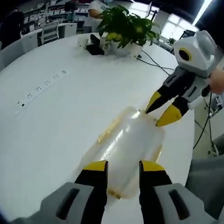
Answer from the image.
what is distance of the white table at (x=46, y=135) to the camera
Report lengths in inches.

About 8.1 inches from the camera.

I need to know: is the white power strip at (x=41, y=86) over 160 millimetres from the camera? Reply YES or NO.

YES

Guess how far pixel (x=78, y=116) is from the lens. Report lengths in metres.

It's about 0.257 metres away.

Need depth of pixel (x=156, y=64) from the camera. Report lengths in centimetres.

Somewhere near 60.5 centimetres.

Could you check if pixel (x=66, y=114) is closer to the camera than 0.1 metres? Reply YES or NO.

NO

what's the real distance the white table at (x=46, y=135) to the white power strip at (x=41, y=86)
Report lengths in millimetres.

Roughly 196 millimetres.

